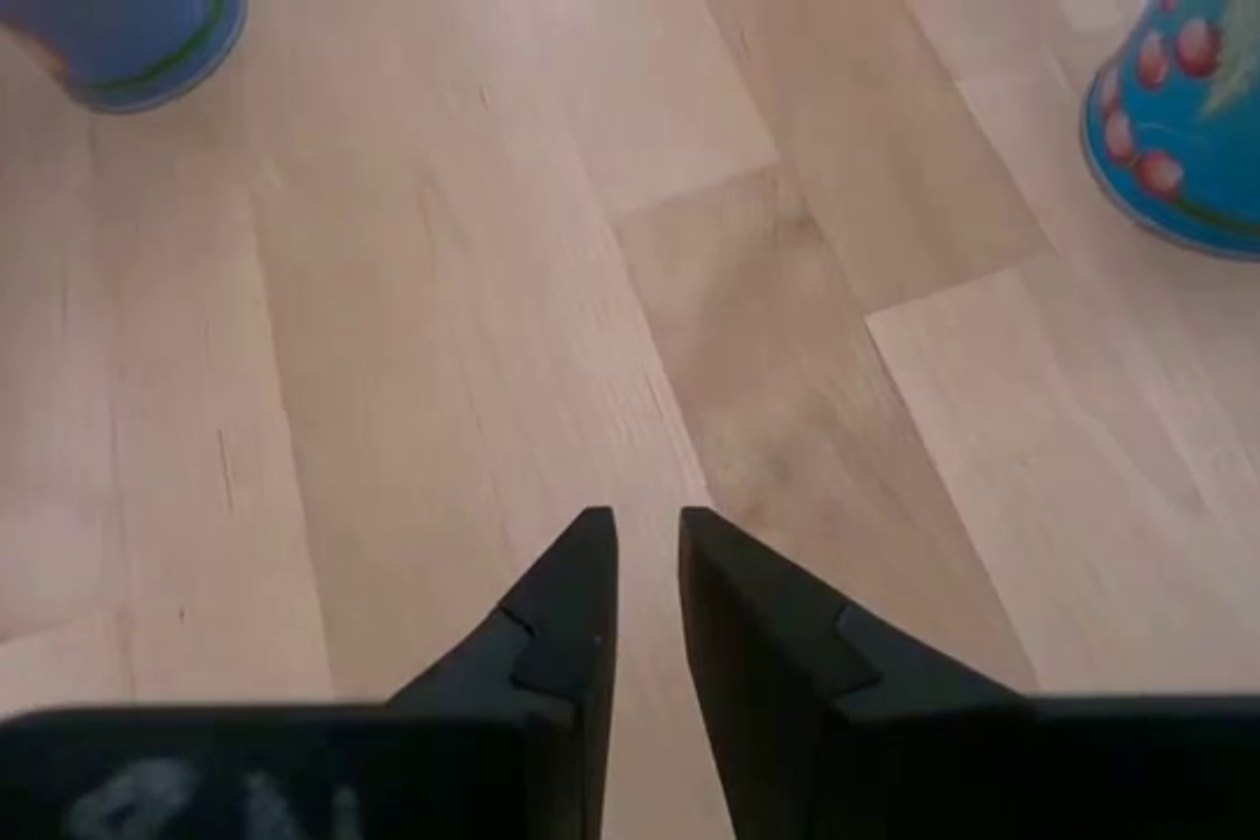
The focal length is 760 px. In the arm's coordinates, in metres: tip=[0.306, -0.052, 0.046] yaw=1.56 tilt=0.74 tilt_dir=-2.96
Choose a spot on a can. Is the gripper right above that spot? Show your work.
Can: pixel (1207, 120)
Where the gripper would land: (682, 600)
Gap right in the picture: about 0.109 m
Gap up in the picture: about 0.087 m
Picture right, in the arm's axes = (cos(yaw), sin(yaw)) = (cos(1.56), sin(1.56)) = (0.011, 1.000)
Picture up, in the arm's axes = (-sin(yaw), cos(yaw)) = (-1.000, 0.011)
Move = gap right * picture right + gap up * picture up = 0.109 * (0.011, 1.000) + 0.087 * (-1.000, 0.011) = (-0.086, 0.110) m
Target = tip + move = (0.306, -0.052) + (-0.086, 0.110) = (0.220, 0.058) m
Length of the move = sqrt((-0.086)^2 + 0.110^2) = 0.140 m
Lined up (within 0.02 m)? 0.140 >= 0.02, so no
